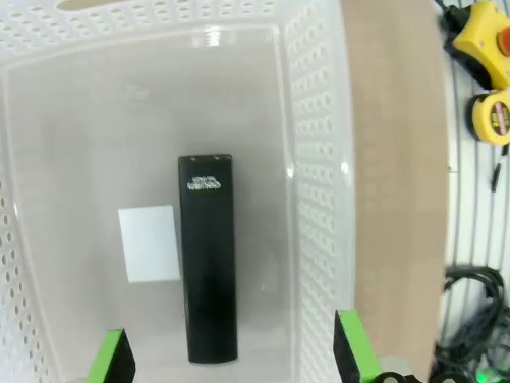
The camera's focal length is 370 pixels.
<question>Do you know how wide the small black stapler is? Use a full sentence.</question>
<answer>Width-wise, the small black stapler comes in at 2.9 centimetres.</answer>
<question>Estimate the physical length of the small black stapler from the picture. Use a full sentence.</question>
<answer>The longest visible dimension of the small black stapler is 11.3 centimetres.</answer>
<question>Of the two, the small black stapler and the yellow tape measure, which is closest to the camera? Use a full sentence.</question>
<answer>Of the small black stapler and the yellow tape measure, the lower depth value goes to the small black stapler.</answer>
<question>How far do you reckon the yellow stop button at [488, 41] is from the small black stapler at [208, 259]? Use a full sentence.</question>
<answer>The real-world distance between the yellow stop button and the small black stapler is approximately 37.3 centimetres.</answer>
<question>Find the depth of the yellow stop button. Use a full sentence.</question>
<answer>The yellow stop button lies at roughly 27.0 centimetres from the camera.</answer>
